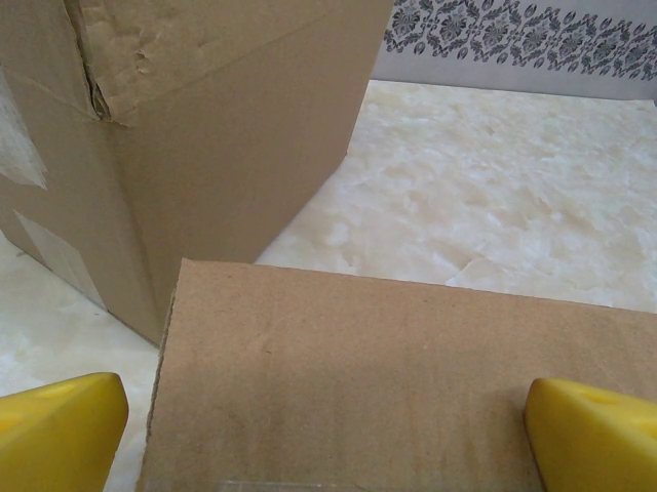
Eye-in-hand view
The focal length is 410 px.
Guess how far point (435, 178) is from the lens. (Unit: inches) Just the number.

15.4

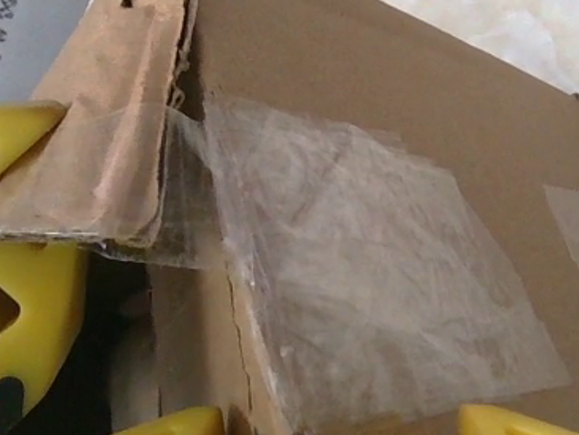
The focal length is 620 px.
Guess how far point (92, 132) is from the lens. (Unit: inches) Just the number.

3.7

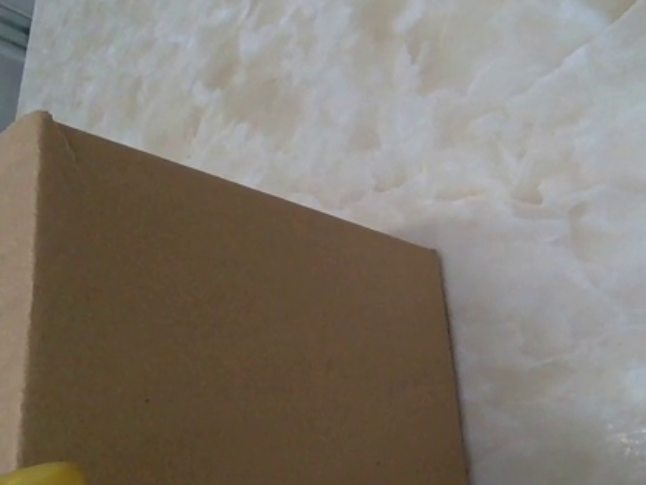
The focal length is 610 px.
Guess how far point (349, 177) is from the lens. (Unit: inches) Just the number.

12.1

